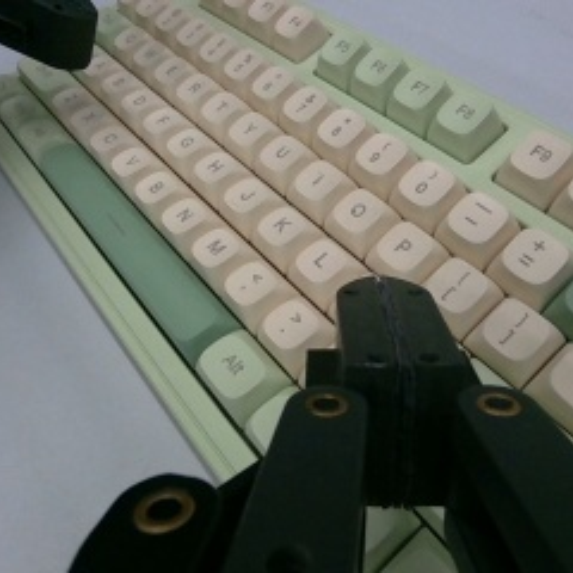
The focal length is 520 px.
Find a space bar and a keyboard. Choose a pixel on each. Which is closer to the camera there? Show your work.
Space bar: at (192, 316), depth ≈ 14.8 cm
Keyboard: at (259, 161), depth ≈ 17.6 cm
Compare the depths: 14.8 < 17.6
Closer to the camera: space bar
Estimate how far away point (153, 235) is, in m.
0.169
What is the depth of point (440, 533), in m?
0.108
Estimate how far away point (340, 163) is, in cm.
17.0
